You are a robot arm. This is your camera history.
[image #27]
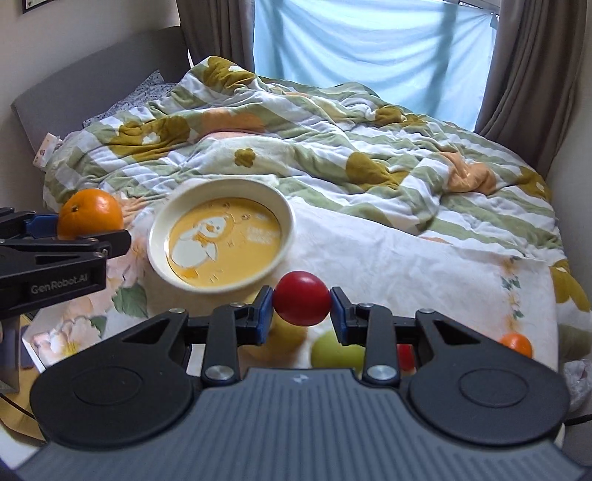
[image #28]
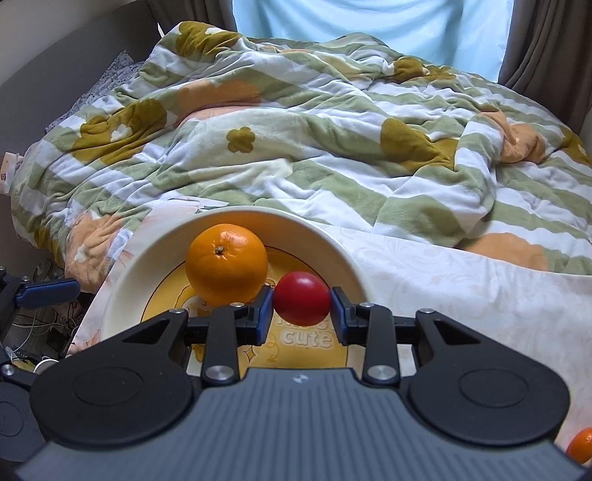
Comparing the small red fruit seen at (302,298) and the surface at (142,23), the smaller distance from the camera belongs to the small red fruit seen at (302,298).
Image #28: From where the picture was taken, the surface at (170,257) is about 8.1 in away.
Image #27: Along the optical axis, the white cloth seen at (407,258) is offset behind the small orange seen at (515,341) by 5.1 in.
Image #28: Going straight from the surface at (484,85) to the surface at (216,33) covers 37.1 in.
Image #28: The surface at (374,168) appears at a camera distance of 20.6 in.
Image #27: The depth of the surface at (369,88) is 46.5 in.
